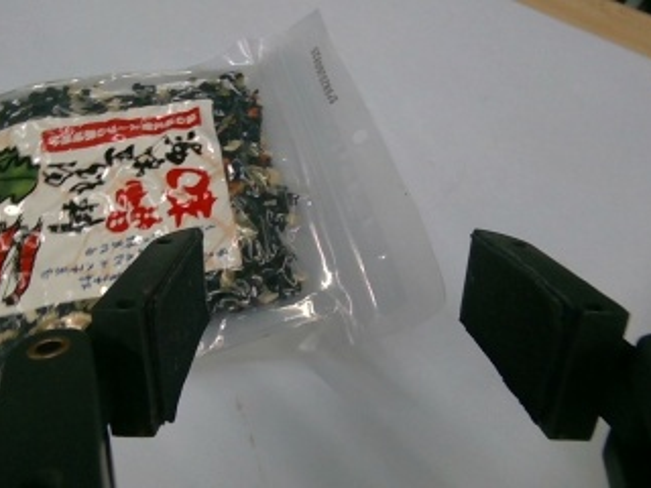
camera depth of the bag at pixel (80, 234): 181 millimetres.
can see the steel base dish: No.
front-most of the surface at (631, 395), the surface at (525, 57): The surface at (631, 395).
